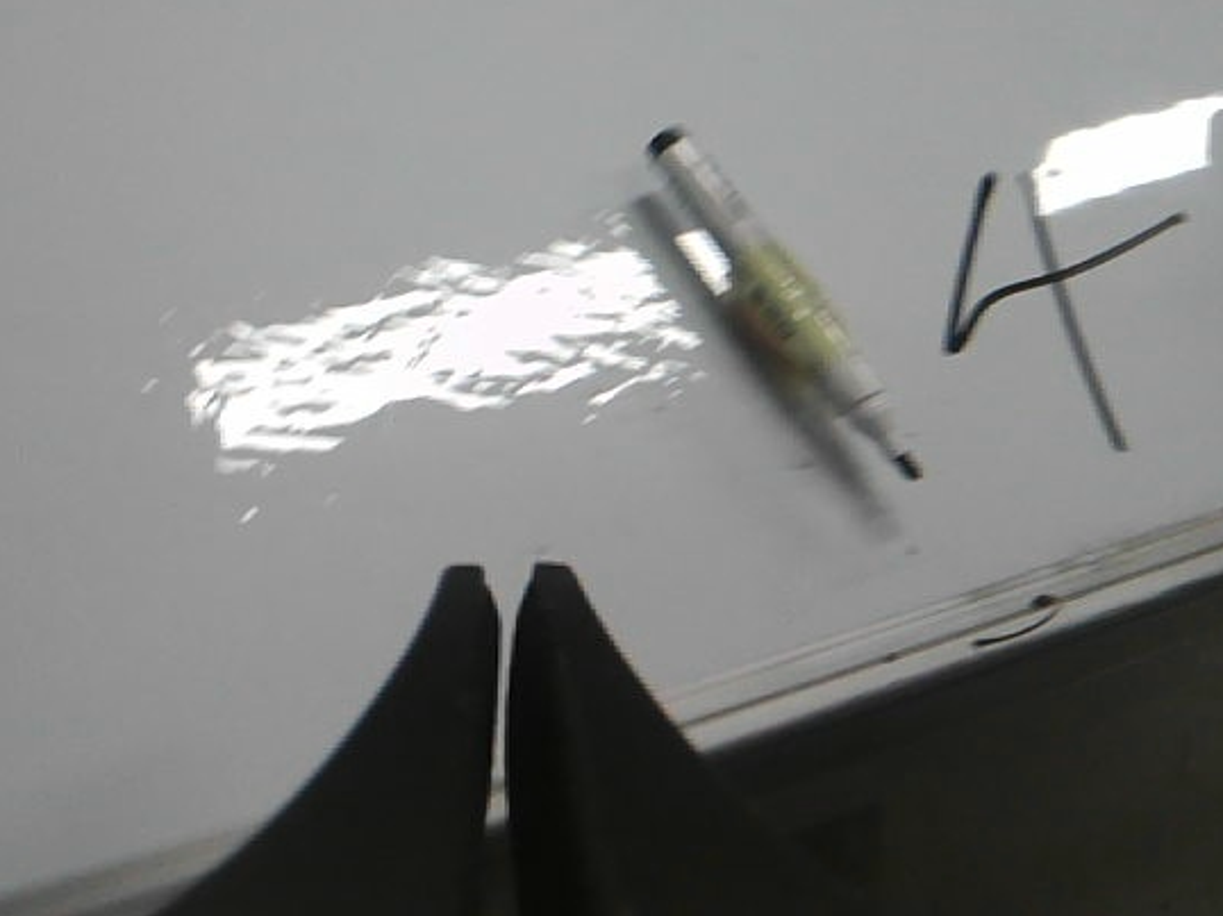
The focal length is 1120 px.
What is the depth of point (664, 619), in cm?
29.6
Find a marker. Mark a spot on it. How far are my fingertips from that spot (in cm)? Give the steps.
Where the fingertips would meet: at (502, 646), depth ≈ 11.6 cm
Marker: at (774, 298), depth ≈ 32.9 cm
Forward = object depth - fingertip depth = 32.9 - 11.6 = 21.3 cm
Right of the fingertips ≈ 7.9 cm
Down from the fingertips ≈ -4.2 cm
Straight-line distance = √(forward² + right² + down²) = √(21.3² + 7.9² + (-4.2)²) = 23.1 cm
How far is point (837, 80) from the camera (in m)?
0.41
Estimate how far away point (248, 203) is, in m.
0.34
